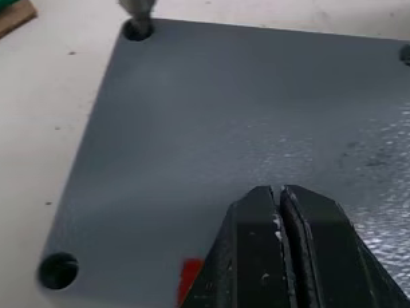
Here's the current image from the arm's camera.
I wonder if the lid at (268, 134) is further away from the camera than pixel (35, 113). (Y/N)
N

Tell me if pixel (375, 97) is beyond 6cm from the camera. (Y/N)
Y

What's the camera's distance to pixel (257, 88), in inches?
Roughly 4.6in

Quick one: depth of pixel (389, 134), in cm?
Roughly 10.9cm

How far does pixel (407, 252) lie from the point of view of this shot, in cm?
Roughly 9.5cm

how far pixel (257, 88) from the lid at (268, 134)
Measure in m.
Roughly 0.012m

